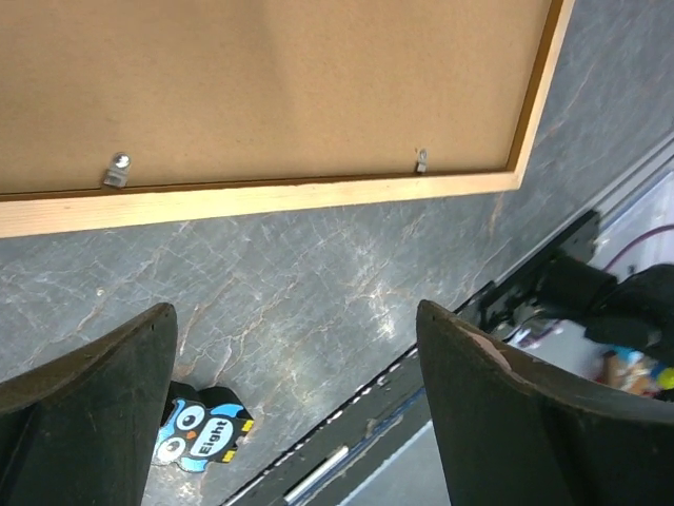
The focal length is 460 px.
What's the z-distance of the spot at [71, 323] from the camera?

21.9 cm

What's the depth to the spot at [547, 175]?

45.0 cm

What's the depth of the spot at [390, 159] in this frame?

30.6 cm

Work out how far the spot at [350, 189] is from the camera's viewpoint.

28.2 cm

